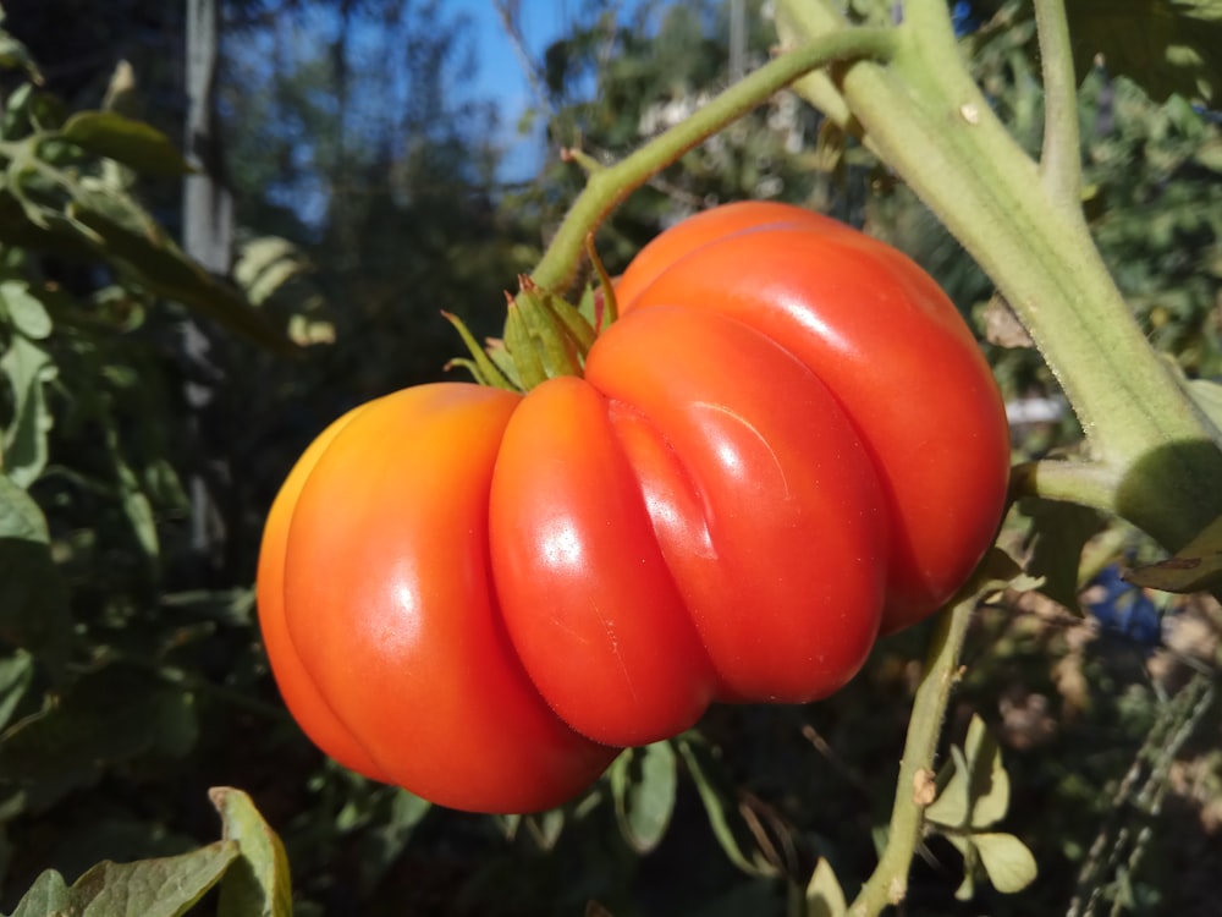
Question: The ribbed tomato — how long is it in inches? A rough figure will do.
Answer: 4

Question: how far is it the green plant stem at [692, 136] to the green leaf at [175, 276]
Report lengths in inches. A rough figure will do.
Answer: 5

